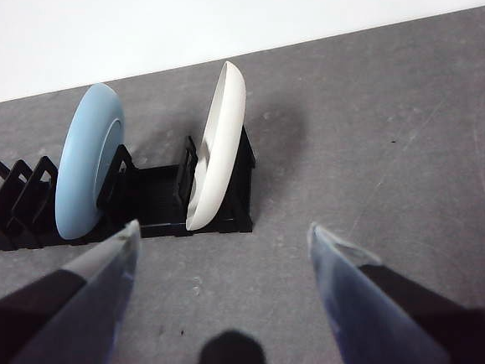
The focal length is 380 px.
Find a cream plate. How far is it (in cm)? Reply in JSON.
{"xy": [218, 141], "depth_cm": 35.1}
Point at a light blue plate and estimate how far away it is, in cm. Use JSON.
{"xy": [90, 158], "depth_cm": 40.5}
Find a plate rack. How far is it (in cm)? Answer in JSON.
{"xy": [153, 200], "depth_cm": 54.0}
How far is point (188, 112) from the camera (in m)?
0.67
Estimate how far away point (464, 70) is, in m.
0.55
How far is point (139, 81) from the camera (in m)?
0.78
